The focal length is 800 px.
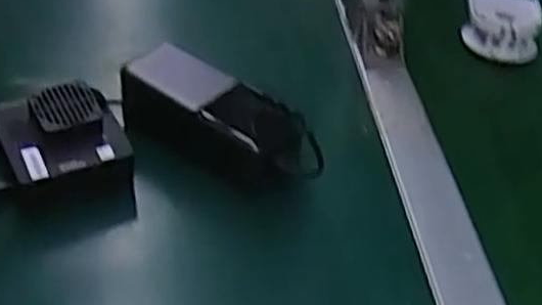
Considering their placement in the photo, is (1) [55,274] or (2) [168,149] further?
(2) [168,149]

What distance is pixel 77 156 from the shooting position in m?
0.510

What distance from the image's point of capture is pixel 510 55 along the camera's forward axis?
2.287 ft

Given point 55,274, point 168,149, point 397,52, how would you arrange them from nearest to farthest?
1. point 55,274
2. point 168,149
3. point 397,52

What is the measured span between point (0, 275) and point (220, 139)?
0.161 meters

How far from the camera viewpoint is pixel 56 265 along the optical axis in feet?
1.653

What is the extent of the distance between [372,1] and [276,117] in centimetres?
23.0

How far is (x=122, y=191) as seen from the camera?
0.527 metres

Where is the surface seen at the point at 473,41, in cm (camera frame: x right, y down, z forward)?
(17.6, -9.6, 70.6)

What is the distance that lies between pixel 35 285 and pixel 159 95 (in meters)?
0.149

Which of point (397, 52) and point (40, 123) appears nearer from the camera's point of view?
point (40, 123)

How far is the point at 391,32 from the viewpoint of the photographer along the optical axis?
0.655 m

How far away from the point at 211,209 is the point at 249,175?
3.5 centimetres

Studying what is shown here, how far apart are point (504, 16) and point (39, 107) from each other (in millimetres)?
393

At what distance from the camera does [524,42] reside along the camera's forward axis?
0.698 metres

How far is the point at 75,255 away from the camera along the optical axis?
51.1 centimetres

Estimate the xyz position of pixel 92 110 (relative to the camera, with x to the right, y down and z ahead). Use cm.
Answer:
(-11.8, -2.8, 52.7)

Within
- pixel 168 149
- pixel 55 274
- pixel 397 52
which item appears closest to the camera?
pixel 55 274

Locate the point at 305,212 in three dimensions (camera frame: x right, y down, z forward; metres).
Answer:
(0.023, 0.040, 0.535)

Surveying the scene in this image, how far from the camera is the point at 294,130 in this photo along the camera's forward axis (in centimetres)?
50.2

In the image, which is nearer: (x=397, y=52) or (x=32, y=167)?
(x=32, y=167)

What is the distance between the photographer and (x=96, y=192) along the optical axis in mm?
522

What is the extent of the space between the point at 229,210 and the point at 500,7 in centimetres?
33.5
